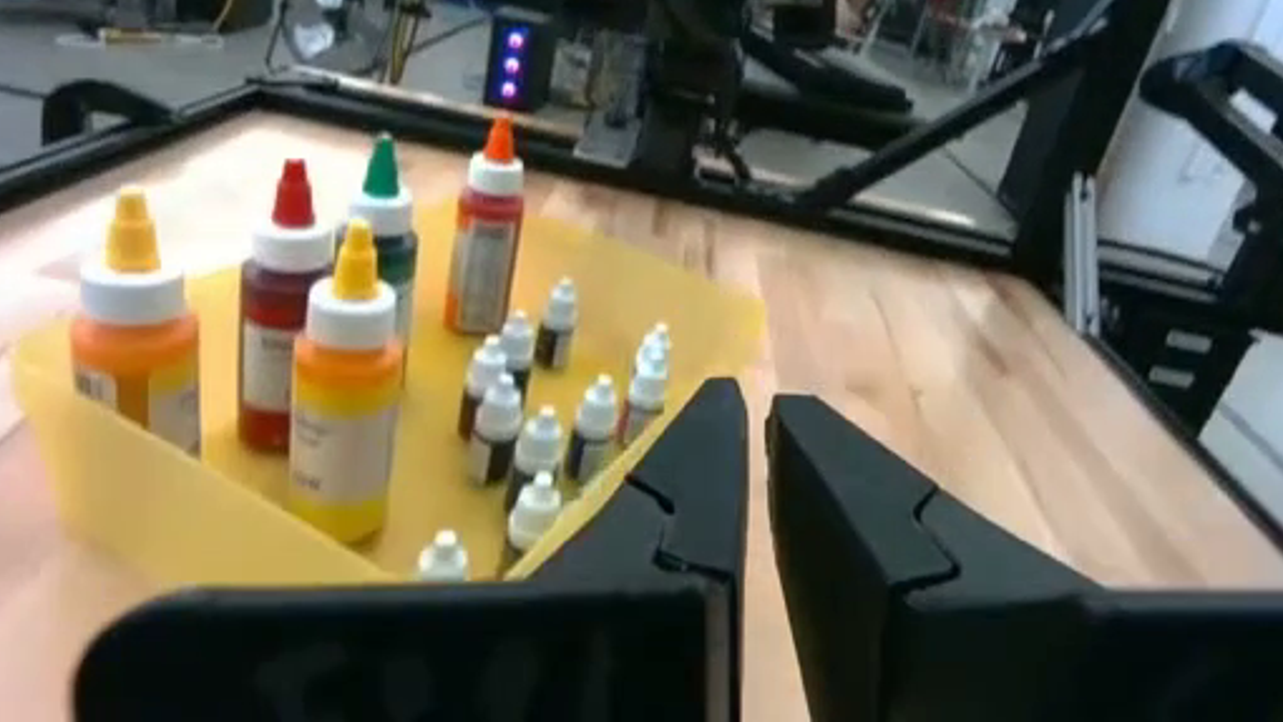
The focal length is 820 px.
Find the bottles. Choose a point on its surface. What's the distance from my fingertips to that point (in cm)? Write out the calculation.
Where the fingertips would meet: at (767, 419), depth: about 11.0 cm
Bottles: at (345, 383), depth: about 27.5 cm
Forward = object depth - fingertip depth = 27.5 - 11.0 = 16.5 cm
Right of the fingertips: about -12.7 cm
Down from the fingertips: about 1.7 cm
Total distance = sqrt(forward^2 + right^2 + down^2) = sqrt(16.5^2 + (-12.7)^2 + 1.7^2) = 20.9 cm
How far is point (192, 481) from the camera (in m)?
0.241
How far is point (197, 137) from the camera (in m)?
0.617
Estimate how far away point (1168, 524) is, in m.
0.457
